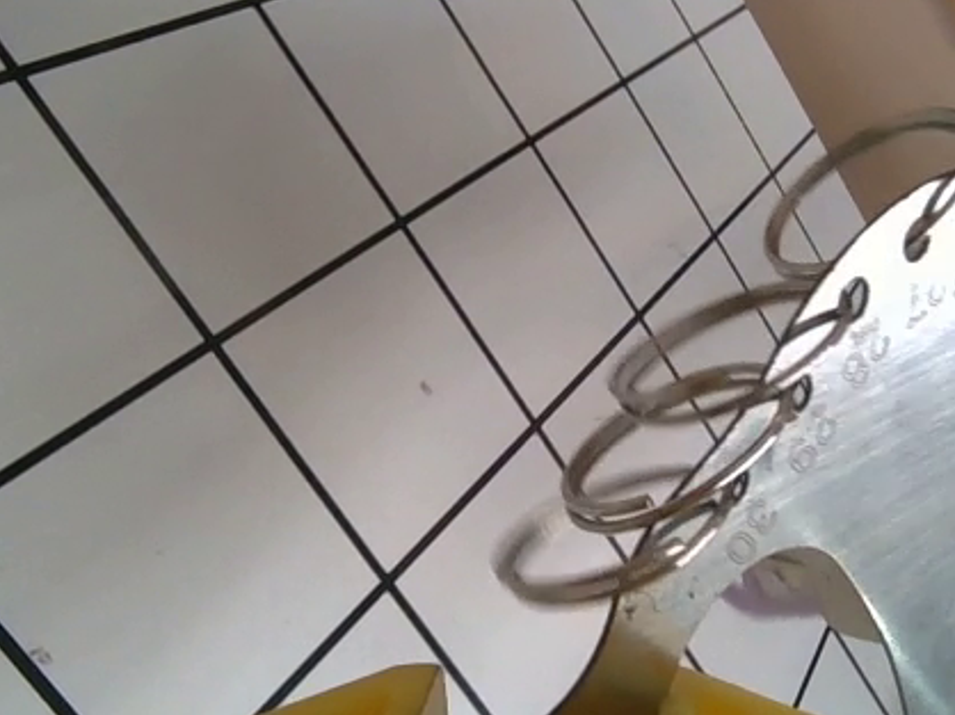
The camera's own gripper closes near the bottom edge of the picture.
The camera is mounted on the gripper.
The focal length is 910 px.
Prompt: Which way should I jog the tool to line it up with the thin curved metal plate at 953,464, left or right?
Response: Right.

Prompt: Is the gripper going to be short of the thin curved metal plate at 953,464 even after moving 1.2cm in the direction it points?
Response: Yep.

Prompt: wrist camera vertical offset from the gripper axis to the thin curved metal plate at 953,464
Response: 1.5cm up.

